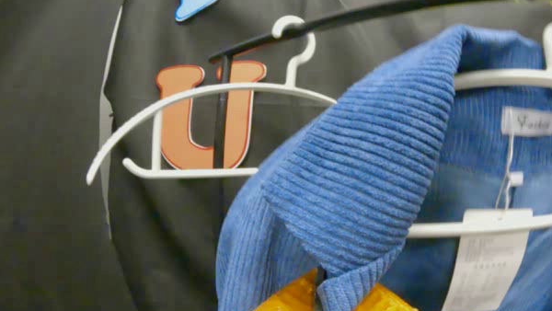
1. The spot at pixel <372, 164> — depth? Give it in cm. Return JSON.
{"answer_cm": 9.6}
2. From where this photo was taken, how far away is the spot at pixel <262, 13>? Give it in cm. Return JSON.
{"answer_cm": 60.4}
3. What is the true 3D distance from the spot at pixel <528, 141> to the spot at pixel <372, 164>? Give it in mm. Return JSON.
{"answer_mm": 107}
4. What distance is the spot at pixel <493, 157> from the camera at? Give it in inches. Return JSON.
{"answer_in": 5.0}
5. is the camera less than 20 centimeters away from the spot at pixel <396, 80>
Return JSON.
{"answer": true}
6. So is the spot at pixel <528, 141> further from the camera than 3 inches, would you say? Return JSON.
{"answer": true}
